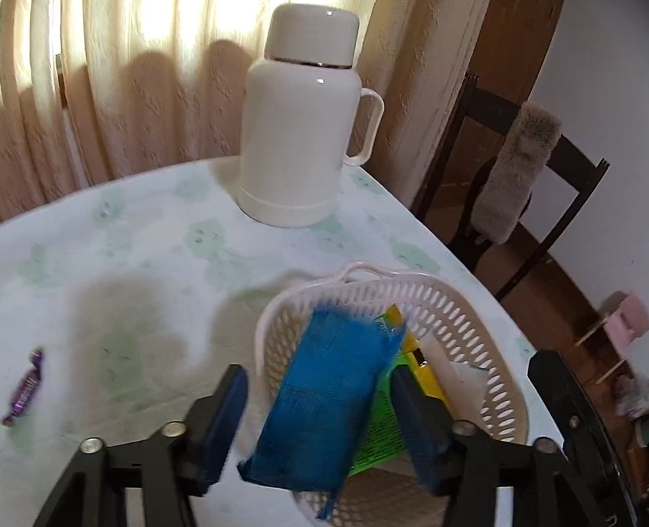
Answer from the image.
**What depth does the camera see the white plastic basket at column 481, row 347 at? A rough figure will do.**
around 197 mm

**What distance is the point at column 329, row 396 from the camera at? A rough figure will do.**
around 100 mm

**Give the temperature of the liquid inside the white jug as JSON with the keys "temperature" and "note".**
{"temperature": null, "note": "can't tell from a photo"}

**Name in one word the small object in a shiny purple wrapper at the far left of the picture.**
Candy

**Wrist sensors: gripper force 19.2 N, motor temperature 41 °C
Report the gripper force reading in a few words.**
19.2 N

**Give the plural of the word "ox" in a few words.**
The plural is "oxen".

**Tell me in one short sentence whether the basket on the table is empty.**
No, the basket has things in it.

